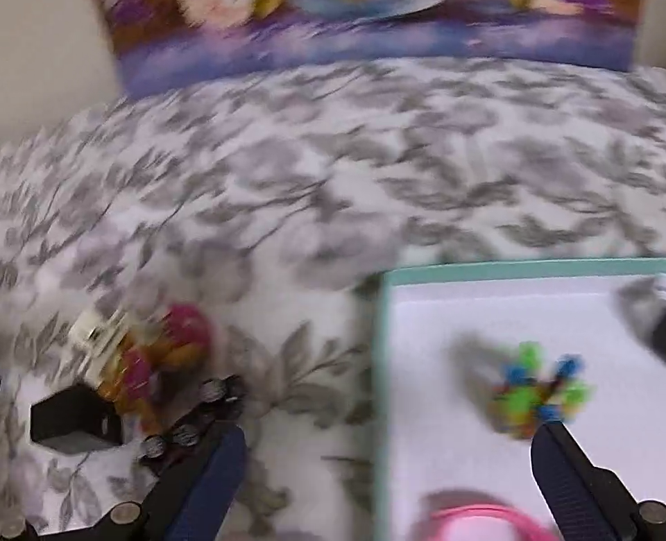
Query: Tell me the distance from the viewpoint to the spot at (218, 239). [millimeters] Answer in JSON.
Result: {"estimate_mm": 296}
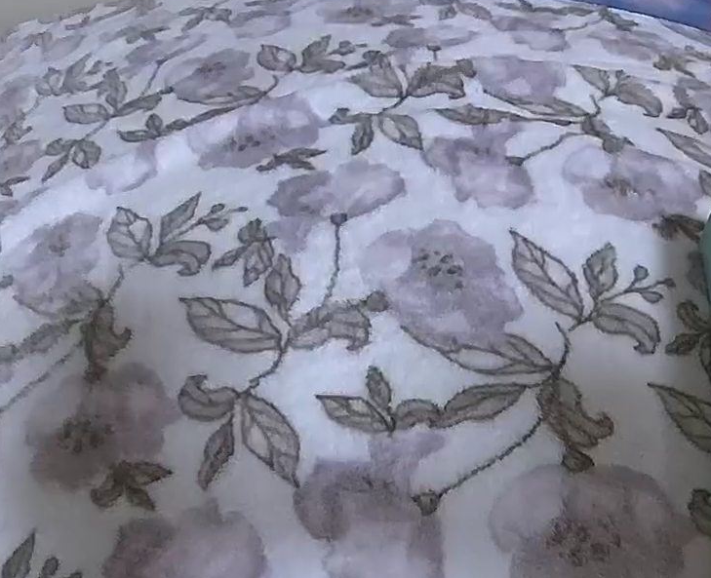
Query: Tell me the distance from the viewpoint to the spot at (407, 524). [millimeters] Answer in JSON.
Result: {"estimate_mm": 202}
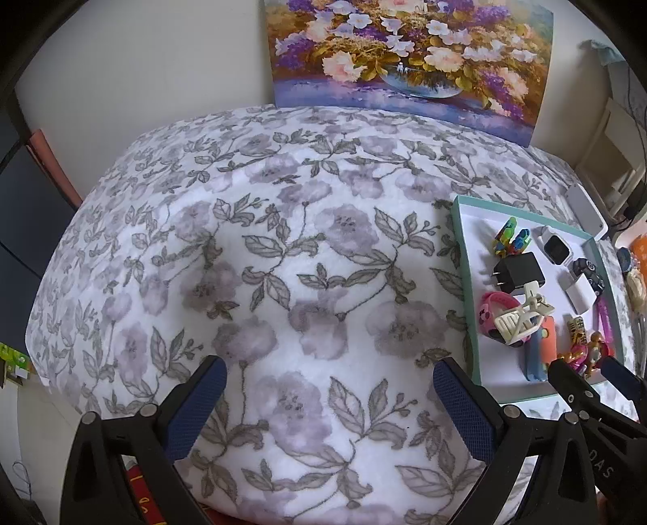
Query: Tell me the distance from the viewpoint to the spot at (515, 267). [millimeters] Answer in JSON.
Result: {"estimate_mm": 209}
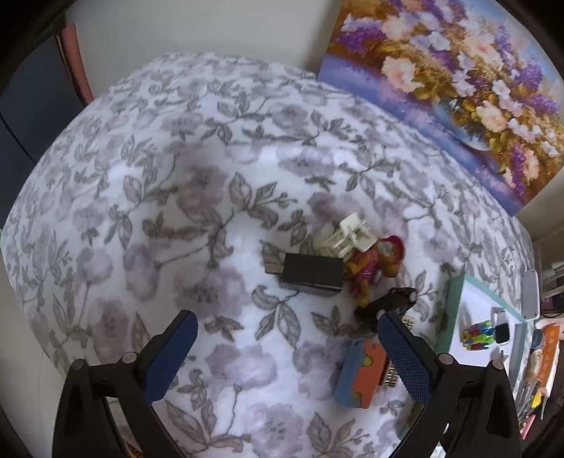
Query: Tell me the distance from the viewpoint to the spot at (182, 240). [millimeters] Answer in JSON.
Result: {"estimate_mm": 207}
